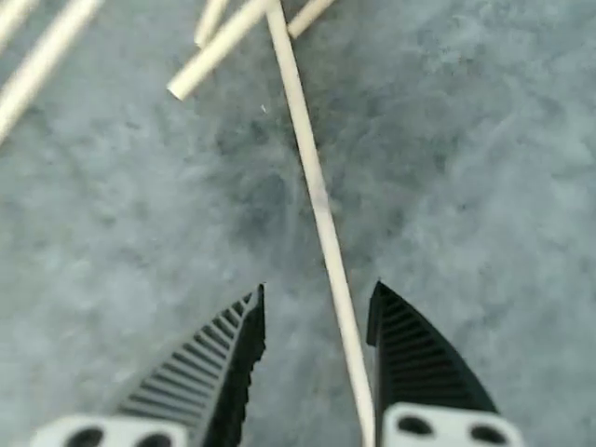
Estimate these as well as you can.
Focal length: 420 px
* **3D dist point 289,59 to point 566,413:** 17 cm
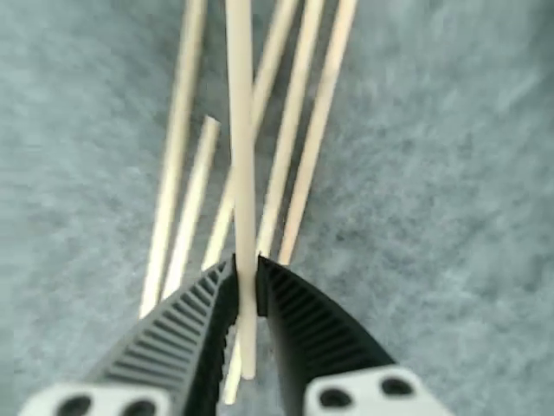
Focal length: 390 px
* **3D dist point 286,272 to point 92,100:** 10 cm
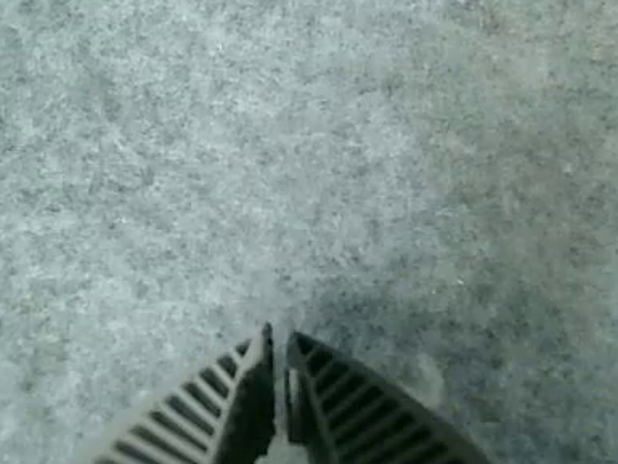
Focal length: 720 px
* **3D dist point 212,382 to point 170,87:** 8 cm
